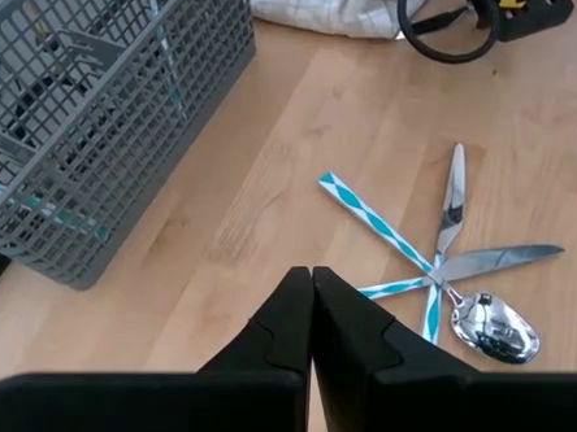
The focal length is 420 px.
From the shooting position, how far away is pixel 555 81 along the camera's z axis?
1.321 ft

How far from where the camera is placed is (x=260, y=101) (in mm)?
422

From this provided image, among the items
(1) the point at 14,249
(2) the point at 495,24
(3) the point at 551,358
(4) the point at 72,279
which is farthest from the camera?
(2) the point at 495,24

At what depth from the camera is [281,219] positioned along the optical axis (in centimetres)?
35.9

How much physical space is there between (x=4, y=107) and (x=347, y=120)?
28.2 centimetres

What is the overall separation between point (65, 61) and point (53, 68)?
0.011m

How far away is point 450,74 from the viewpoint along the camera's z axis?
1.370ft

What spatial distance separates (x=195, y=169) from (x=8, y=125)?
0.496 ft

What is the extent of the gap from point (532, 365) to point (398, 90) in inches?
10.37

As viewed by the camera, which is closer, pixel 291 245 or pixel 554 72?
pixel 291 245

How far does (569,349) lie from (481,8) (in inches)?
11.20

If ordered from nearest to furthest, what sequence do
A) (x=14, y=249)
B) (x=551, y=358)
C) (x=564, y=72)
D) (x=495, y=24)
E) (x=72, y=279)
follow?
(x=14, y=249), (x=551, y=358), (x=72, y=279), (x=495, y=24), (x=564, y=72)

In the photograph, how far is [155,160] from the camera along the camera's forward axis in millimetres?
358

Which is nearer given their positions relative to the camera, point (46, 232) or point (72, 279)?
point (46, 232)

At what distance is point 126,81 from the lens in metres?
0.289

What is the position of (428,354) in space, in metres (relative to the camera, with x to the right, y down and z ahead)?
(0.021, 0.021, 0.063)

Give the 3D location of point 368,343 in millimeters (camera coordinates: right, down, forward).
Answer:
(12, 20, 67)

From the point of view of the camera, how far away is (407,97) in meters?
0.408

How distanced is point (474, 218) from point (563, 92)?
164 mm

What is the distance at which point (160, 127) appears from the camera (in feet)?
1.137

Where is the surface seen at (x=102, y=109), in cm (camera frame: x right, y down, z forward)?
(-12.6, -7.2, 27.9)

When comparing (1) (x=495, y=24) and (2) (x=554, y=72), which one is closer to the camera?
(1) (x=495, y=24)

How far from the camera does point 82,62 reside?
13.51 inches
